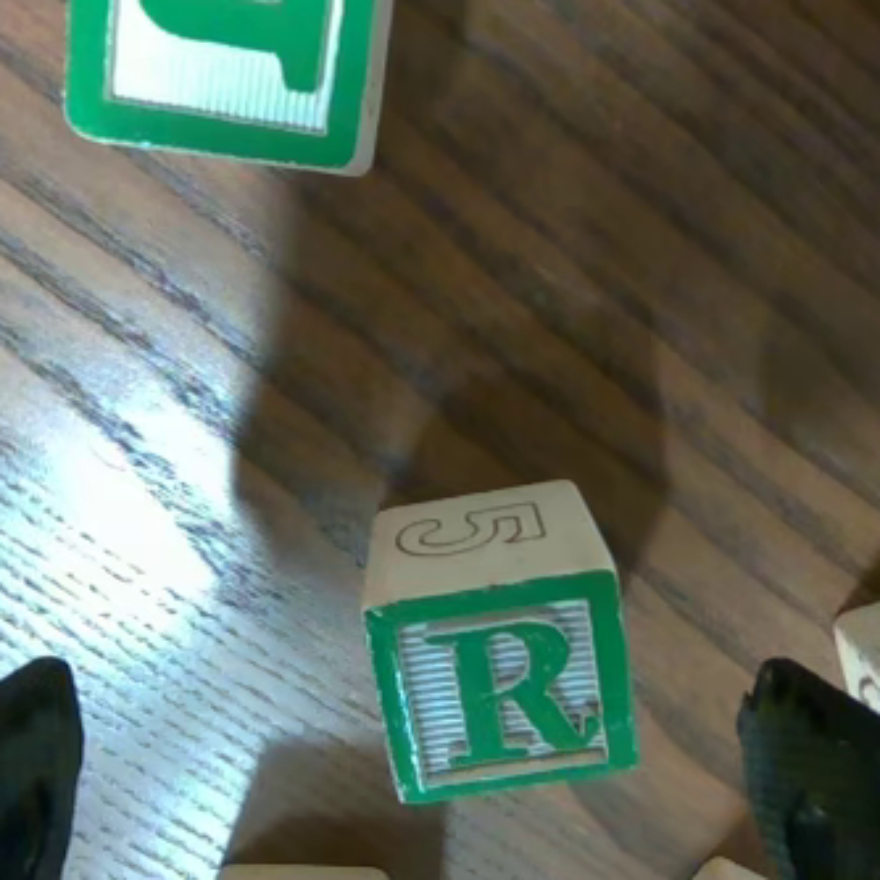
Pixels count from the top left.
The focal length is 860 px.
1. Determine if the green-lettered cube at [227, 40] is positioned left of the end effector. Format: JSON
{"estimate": true}
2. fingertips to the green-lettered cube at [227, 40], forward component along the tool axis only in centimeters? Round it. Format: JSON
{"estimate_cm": 2}
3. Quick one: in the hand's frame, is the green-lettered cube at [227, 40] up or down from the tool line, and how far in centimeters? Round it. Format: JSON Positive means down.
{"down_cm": -7}
